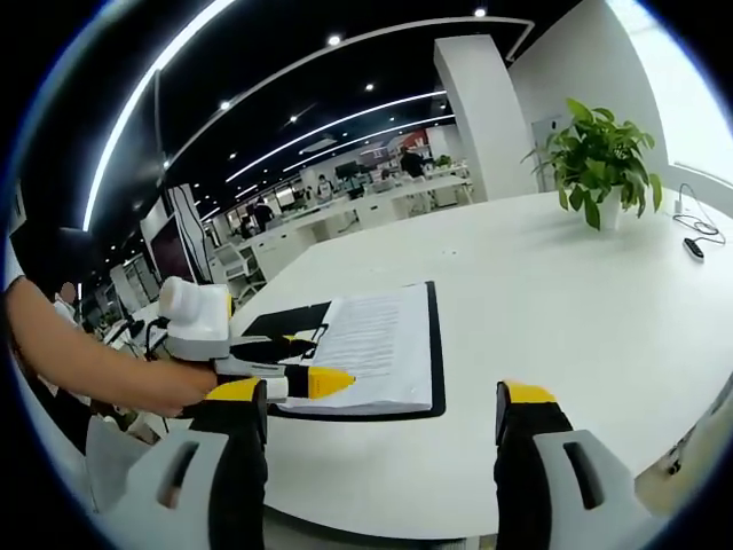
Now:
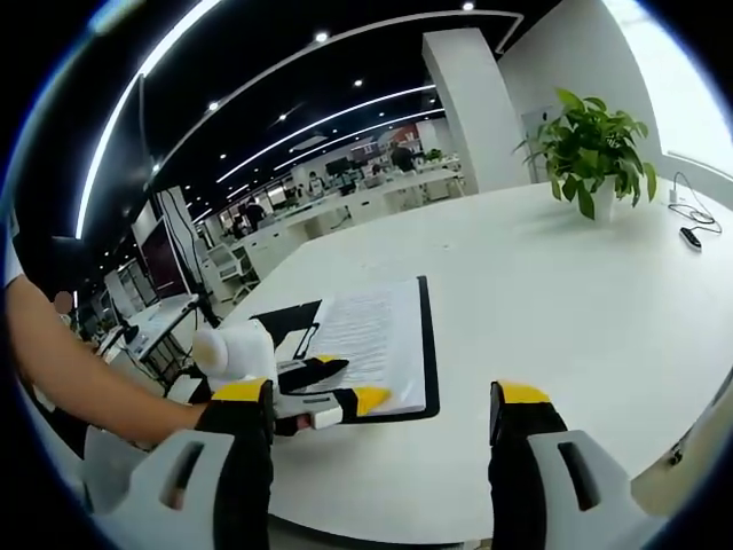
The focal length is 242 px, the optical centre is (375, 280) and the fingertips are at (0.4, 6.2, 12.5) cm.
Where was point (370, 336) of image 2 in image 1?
[378, 336]
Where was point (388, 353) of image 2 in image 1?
[396, 353]
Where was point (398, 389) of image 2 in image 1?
[405, 388]
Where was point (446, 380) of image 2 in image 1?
[452, 381]
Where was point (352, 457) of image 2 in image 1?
[358, 454]
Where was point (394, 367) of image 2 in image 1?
[401, 366]
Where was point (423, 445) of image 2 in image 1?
[429, 443]
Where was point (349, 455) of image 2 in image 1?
[356, 452]
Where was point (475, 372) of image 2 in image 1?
[481, 374]
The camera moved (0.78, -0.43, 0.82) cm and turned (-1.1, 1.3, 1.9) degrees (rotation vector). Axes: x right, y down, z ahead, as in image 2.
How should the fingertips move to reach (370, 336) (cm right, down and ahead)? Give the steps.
Same point in image 1: (378, 336)
Lens distortion: small
Without the rotation = (378, 336) rotated by (1.1, -1.3, -1.9) degrees = (374, 331)
Shift in y = 331 − 336 = -5 px, too small to triangulate
Depth by eye ≈ 36.8 cm
Right of the camera ≈ -0.8 cm
Down from the camera ≈ 8.7 cm
From the fingertips = (right, down, depth) − fingertips = (-0.8, 8.7, 36.8) − (0.4, 6.2, 12.5) = (-1.2, 2.5, 24.3) cm
Would closing now pinch that exact spot? no
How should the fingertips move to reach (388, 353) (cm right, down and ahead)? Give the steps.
Same point in image 1: (396, 353)
Lens distortion: small
Without the rotation = (396, 353) rotated by (1.1, -1.3, -1.9) degrees = (393, 347)
Shift in y = 347 − 353 = -6 px, too small to triangulate
Depth by eye ≈ 32.1 cm
Right of the camera ≈ 1.8 cm
Down from the camera ≈ 10.1 cm
From the fingertips = (right, down, depth) − fingertips = (1.8, 10.1, 32.1) − (0.4, 6.2, 12.5) = (1.4, 3.9, 19.6) cm
Would closing now pinch that exact spot? no
